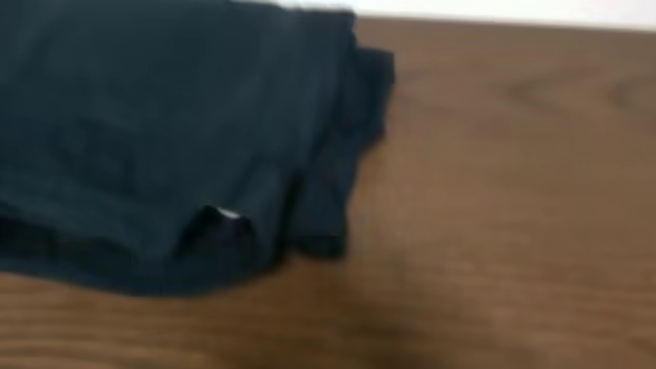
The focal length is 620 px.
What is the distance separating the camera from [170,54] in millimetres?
463

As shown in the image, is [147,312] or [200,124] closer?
[147,312]

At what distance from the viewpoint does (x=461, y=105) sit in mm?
503

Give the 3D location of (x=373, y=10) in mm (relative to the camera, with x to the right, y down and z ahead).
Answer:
(44, -160, 578)

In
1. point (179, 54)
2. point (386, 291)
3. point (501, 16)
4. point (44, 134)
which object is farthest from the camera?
point (501, 16)

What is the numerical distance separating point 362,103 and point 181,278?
0.184 metres

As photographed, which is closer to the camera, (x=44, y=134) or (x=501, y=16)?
(x=44, y=134)

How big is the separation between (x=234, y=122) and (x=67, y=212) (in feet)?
0.351

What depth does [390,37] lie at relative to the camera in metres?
0.565

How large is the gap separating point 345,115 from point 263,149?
0.091 meters

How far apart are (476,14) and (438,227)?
0.828 feet

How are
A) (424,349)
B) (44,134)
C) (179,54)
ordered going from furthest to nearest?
(179,54) → (44,134) → (424,349)

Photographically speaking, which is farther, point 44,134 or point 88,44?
point 88,44

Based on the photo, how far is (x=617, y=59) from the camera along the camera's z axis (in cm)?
54.5

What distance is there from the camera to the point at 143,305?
15.30 inches

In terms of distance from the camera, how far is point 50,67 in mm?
453

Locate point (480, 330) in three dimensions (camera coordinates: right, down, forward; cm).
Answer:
(9.4, 9.0, 36.9)

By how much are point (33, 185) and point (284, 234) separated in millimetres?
142

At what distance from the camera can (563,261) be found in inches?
15.76

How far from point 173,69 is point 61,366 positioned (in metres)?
0.206

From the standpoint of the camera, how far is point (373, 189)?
1.460 ft

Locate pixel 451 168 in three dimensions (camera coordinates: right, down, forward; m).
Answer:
(0.094, -0.012, 0.458)

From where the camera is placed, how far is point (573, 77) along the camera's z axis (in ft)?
1.732
